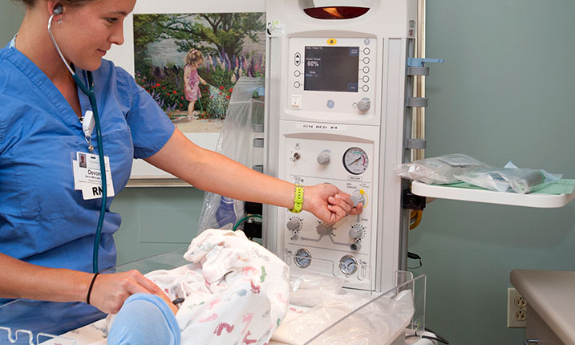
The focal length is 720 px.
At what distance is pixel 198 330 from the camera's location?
1.08 m

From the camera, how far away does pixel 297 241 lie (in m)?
1.70

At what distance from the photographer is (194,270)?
141 cm

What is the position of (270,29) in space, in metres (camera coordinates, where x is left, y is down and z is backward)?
(0.04, -0.34, -1.68)

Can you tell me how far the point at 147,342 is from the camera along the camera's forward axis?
1010 millimetres

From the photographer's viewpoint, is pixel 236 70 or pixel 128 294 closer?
pixel 128 294

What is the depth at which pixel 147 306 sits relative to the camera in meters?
1.05

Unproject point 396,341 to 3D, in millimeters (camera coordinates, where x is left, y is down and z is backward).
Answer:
(-210, 326, -1403)

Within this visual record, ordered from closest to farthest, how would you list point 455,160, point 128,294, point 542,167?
1. point 128,294
2. point 455,160
3. point 542,167

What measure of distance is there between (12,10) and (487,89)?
155 centimetres

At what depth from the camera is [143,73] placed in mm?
2321

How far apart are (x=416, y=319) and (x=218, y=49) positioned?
45.7 inches

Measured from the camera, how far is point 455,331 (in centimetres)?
229

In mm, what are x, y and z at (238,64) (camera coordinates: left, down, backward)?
(157, -347, -2291)

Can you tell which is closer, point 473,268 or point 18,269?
point 18,269

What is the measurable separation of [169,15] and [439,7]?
84 cm

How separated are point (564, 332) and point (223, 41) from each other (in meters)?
1.32

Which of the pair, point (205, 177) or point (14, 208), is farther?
point (205, 177)

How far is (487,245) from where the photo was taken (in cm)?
225

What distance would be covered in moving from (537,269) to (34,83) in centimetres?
146

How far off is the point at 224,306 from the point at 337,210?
21.8 inches

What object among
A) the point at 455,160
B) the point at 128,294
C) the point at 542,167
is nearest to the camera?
the point at 128,294

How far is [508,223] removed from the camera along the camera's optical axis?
87.6 inches
